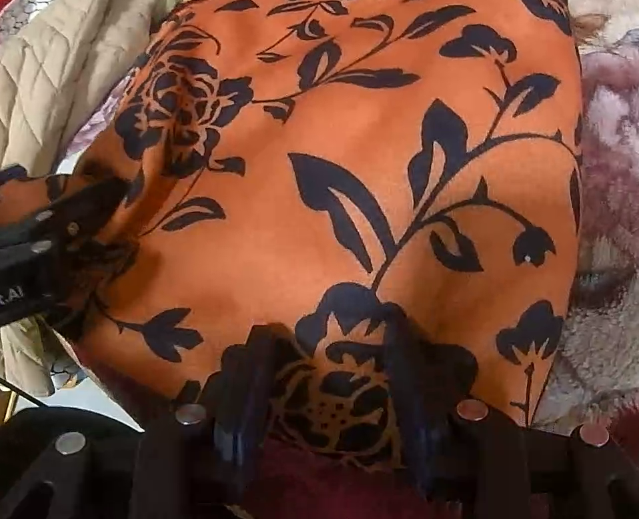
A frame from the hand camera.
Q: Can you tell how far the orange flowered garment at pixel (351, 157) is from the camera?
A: I'd estimate 0.123 m.
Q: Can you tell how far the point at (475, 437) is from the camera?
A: I'd estimate 0.070 m.
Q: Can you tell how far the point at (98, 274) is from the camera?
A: I'd estimate 0.148 m.
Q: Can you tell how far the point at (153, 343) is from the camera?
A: I'd estimate 0.133 m.
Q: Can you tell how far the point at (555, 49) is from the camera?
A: I'd estimate 0.117 m.
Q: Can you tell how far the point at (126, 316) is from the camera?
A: I'd estimate 0.139 m.
